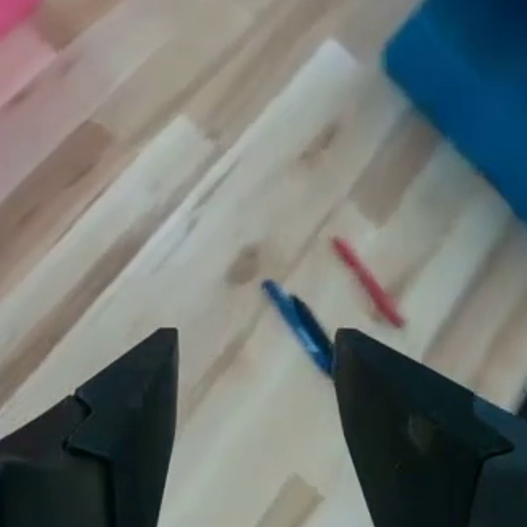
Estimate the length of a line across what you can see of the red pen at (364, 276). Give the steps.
Real span ≈ 8.8 cm
Edge pixels: (335, 236), (401, 327)
Span in pixels = √((401 - 335)² + (327 - 236)²) = 112 px
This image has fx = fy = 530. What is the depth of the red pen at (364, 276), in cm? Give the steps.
Depth = focal length · real span / span in pixels = 530 · 8.8 / 112 = 41.6 cm
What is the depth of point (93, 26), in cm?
37.6
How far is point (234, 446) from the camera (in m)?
0.362
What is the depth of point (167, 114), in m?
0.383
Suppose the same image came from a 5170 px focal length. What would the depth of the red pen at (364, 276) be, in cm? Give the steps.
Depth = focal length · real span / span in pixels = 5170 · 8.8 / 112 = 406.2 cm
